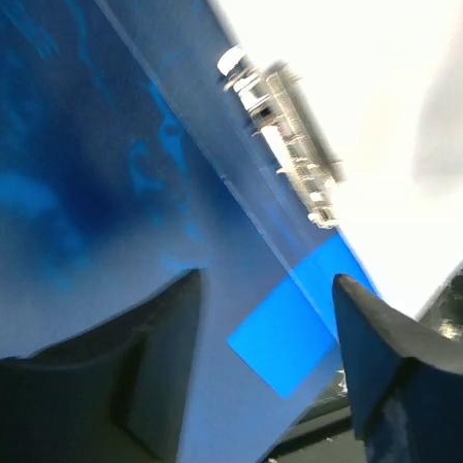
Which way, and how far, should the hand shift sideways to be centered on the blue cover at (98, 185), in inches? 2.9 in to the left
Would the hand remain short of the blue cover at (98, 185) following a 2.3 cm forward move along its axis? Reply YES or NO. YES
